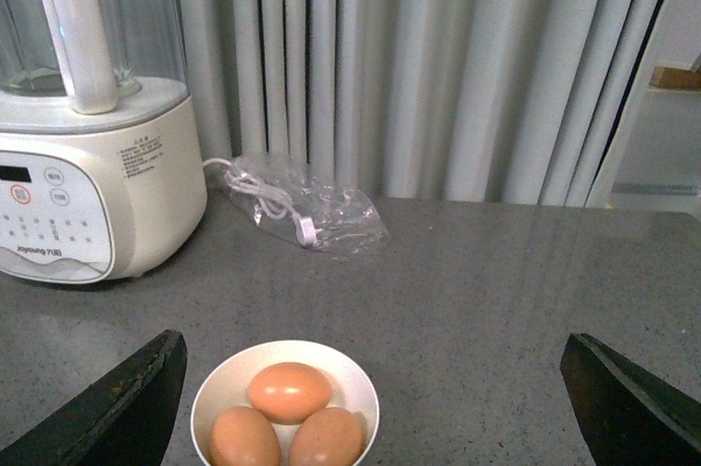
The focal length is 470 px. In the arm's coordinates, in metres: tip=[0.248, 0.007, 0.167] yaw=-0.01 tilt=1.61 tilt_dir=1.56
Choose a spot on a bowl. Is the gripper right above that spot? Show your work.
Bowl: pixel (357, 381)
Where the gripper would land: below the picture
Offset right in the picture ~ 0.008 m
Offset up in the picture ~ 0.160 m
Picture right, in the arm's axes = (cos(yaw), sin(yaw)) = (cos(-0.01), sin(-0.01)) = (1.000, -0.010)
Picture up, in the arm's axes = (-sin(yaw), cos(yaw)) = (0.010, 1.000)
Move = offset right * picture right + offset up * picture up = 0.008 * (1.000, -0.010) + 0.160 * (0.010, 1.000) = (0.010, 0.160) m
Target = tip + move = (0.248, 0.007) + (0.010, 0.160) = (0.258, 0.167) m
Distance to move = sqrt(0.010**2 + 0.160**2) = 0.160 m
Lined up (within 0.02 m)? 0.160 >= 0.02, so no
